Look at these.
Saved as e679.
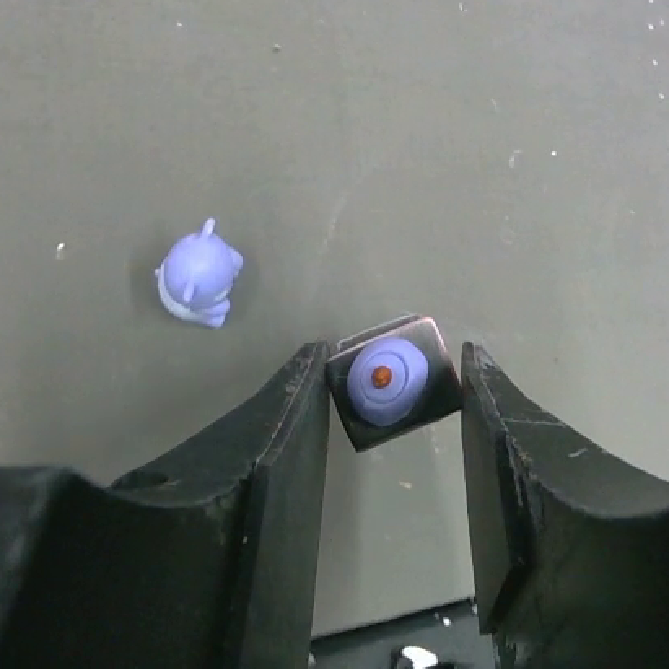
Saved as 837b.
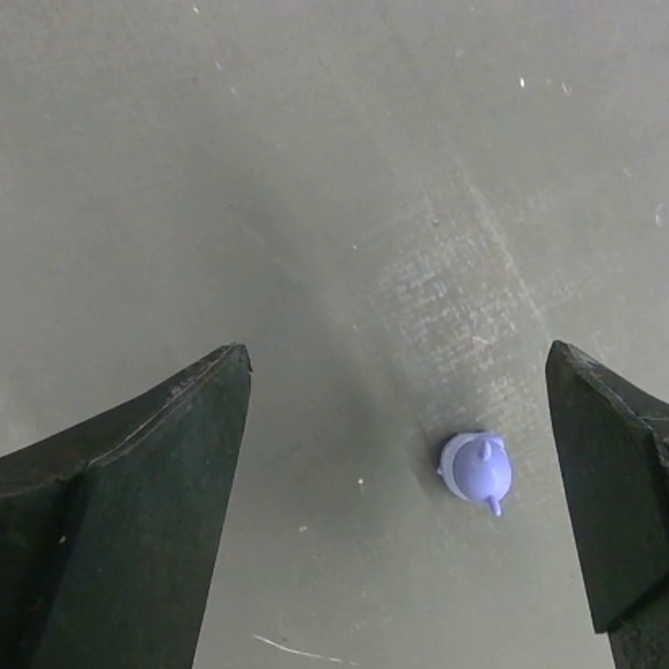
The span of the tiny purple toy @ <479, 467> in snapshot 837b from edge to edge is 23 mm.
